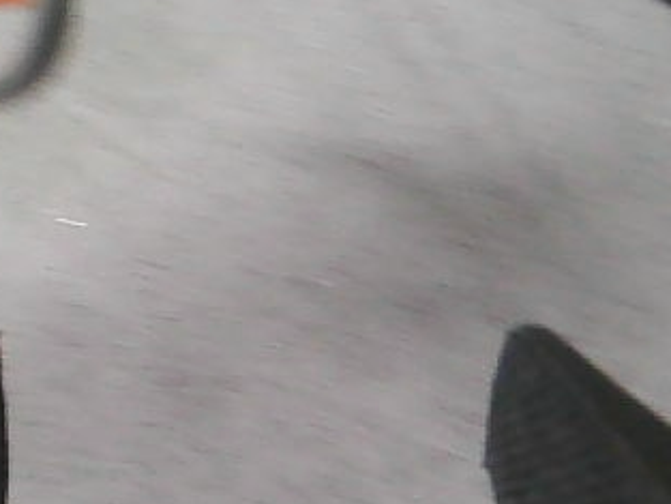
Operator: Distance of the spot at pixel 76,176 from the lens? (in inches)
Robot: Roughly 22.8 in
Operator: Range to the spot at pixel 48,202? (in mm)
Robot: Roughly 581 mm
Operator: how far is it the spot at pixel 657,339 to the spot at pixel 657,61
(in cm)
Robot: Roughly 11.5 cm
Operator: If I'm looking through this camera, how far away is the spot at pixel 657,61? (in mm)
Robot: Roughly 389 mm
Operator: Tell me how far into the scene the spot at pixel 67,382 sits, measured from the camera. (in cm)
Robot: Roughly 47.5 cm
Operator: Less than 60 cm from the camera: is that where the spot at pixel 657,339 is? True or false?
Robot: True
